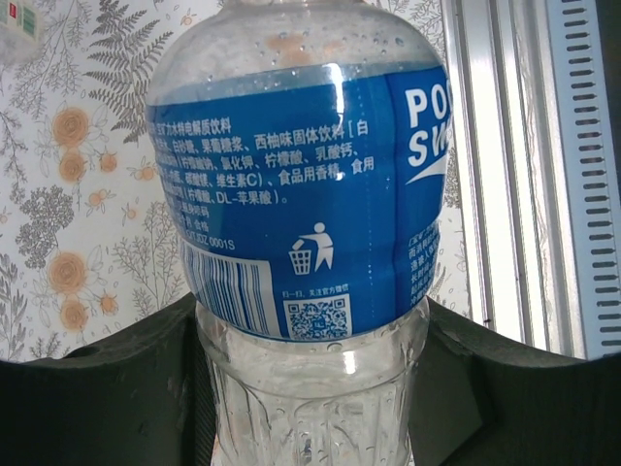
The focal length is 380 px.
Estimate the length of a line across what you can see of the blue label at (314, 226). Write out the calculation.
Physical size ≈ 4.4 cm
Opposite edges: (296, 89), (330, 339)
Size in the image = √((330 - 296)² + (339 - 89)²) = 252 px
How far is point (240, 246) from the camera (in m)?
0.065
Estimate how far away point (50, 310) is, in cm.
37.3
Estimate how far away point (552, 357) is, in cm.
7.3
